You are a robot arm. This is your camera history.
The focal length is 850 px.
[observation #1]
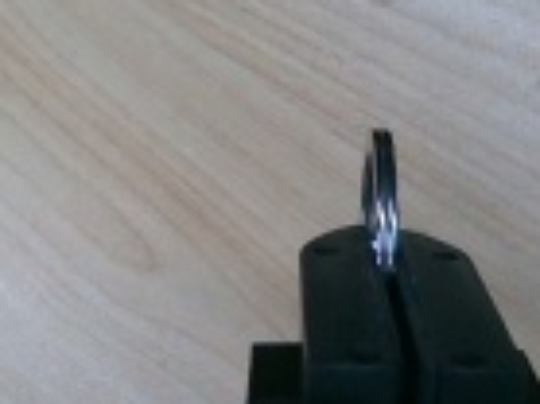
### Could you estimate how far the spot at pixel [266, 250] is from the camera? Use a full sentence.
The picture puts the spot at pixel [266, 250] at a depth of 0.186 meters.

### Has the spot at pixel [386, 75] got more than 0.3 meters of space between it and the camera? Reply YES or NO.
NO

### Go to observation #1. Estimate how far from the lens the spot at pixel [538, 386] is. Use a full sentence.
The z-distance from the camera to the spot at pixel [538, 386] is 0.081 meters.

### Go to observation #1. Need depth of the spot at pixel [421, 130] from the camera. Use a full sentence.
Looking through the camera, the spot at pixel [421, 130] is about 0.185 meters away.

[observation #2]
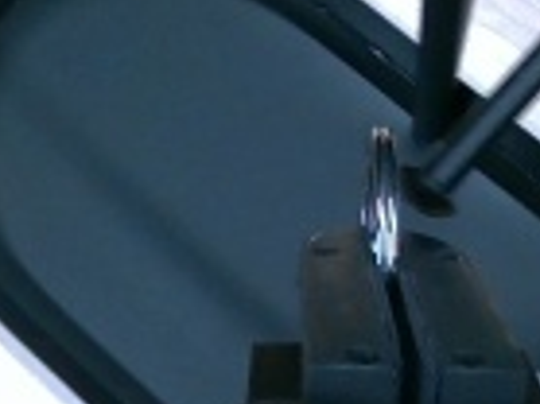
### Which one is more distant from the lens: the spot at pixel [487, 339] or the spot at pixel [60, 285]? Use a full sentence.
Of the spot at pixel [487, 339] and the spot at pixel [60, 285], the camera is farther from the spot at pixel [60, 285].

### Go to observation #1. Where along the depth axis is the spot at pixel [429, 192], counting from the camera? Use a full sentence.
From the lens, the spot at pixel [429, 192] is about 0.183 meters away.

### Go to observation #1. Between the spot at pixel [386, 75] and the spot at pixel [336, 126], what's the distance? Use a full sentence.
distance from the spot at pixel [386, 75] to the spot at pixel [336, 126] is roughly 0.016 meters

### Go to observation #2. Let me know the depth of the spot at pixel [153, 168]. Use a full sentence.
The camera sees the spot at pixel [153, 168] at a depth of 0.302 meters.

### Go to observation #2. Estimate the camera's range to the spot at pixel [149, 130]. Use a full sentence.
The camera sees the spot at pixel [149, 130] at a depth of 0.305 meters.

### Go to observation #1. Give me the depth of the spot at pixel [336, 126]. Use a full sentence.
From the look of it, the spot at pixel [336, 126] is 0.188 meters from the camera.

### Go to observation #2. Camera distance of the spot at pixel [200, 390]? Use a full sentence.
Seen from the camera, the spot at pixel [200, 390] lies at a depth of 0.285 meters.

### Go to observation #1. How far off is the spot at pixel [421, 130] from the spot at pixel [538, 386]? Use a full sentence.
The distance of the spot at pixel [538, 386] from the spot at pixel [421, 130] is about 0.110 meters.

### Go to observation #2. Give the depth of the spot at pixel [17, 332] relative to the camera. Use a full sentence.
Along the camera's viewing axis, the spot at pixel [17, 332] is 0.292 meters out.

